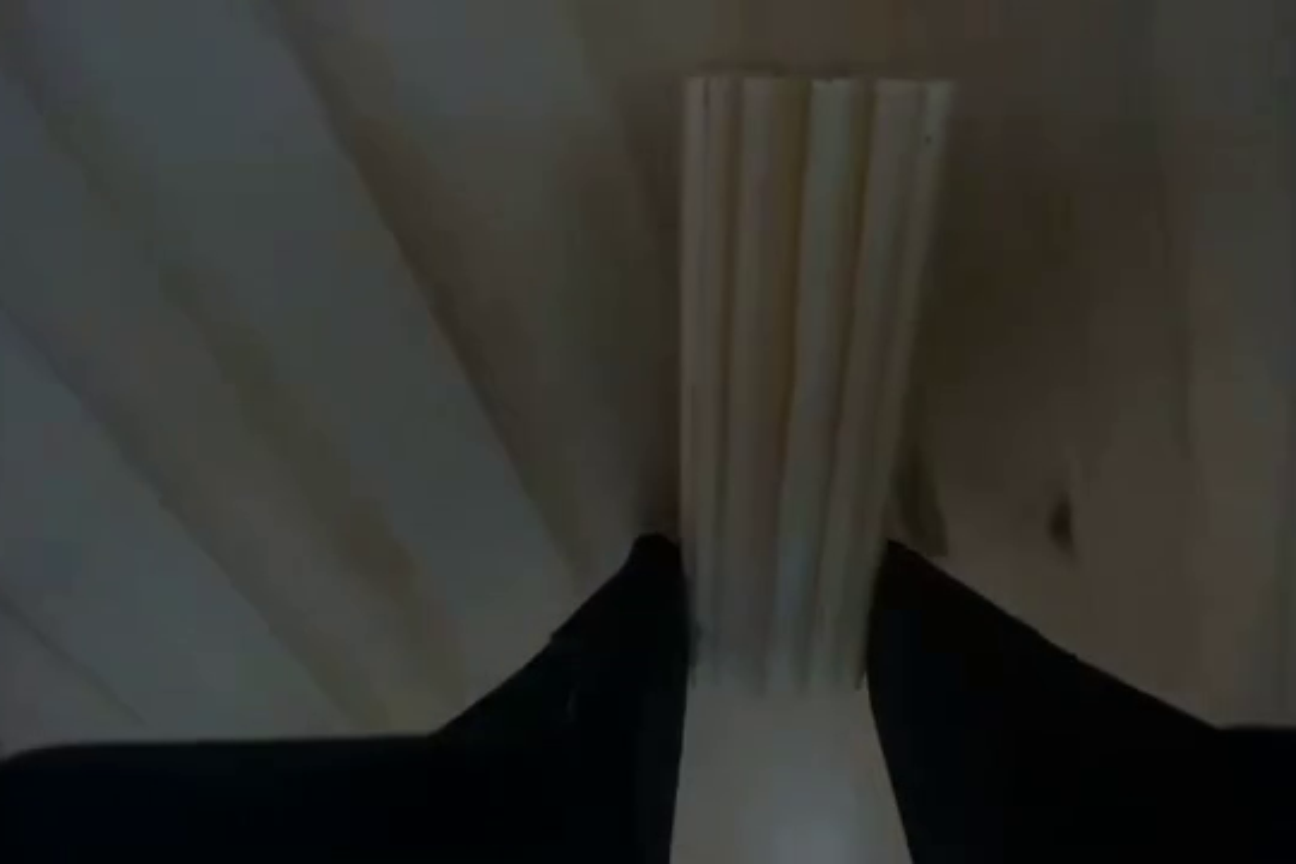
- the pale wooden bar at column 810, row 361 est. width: 27 millimetres
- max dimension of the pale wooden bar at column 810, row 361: 75 millimetres
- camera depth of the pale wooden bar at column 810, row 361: 88 millimetres
